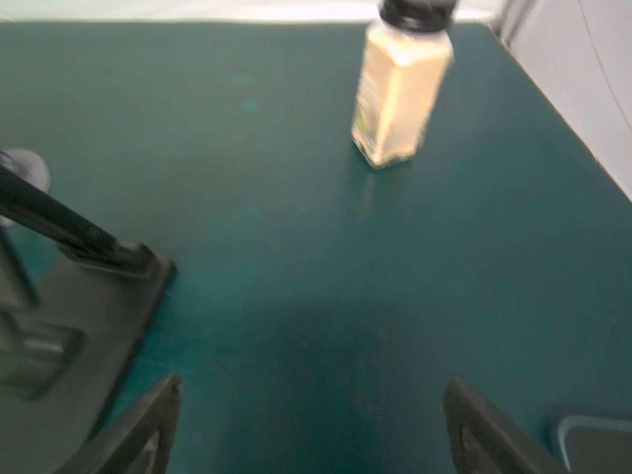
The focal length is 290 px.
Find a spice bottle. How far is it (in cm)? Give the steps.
Position in the image: (397, 93)
Opposite edges: (361, 67), (443, 80)
Size in pixels = √((443 − 361)² + (80 − 67)²) = 83 px
Actual size ≈ 5.2 cm
Depth = focal length × actual size ÷ size in pixels = 290 × 5.2 ÷ 83 = 18.2 cm
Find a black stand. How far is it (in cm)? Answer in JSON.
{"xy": [33, 336], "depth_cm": 11.0}
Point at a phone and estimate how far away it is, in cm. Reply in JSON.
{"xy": [631, 451], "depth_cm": 12.8}
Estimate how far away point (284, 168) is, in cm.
23.1
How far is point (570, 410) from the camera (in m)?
0.144
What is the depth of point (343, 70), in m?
0.313
